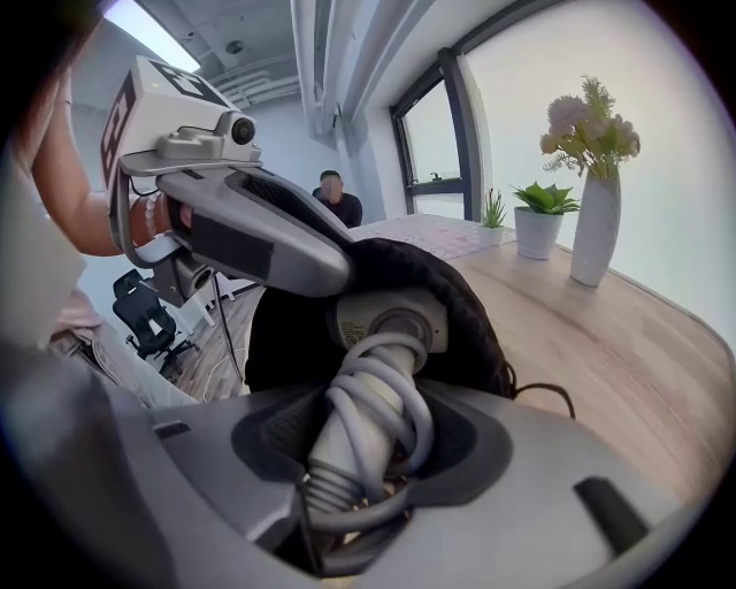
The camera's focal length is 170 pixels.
Query: Guess how far the dryer at <380, 335> is from the lens. In centimeters, please. Just the number.
Result: 10.5
Query: What's the depth to point <375, 422> in centimeters? Just the number.
Result: 7.5
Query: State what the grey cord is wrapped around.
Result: The grey cord is wrapped around the handle of a hair dryer.
Query: For this image, determine the depth of point <393, 223>. In centimeters, please. Just the number.
Result: 85.6
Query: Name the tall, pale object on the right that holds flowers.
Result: A white vase
Query: Find the distance between point <330, 138> and the camera. In centimeters, please. Just the number.
Result: 196.7
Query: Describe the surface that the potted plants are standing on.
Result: They are standing on a light wood-grain table.
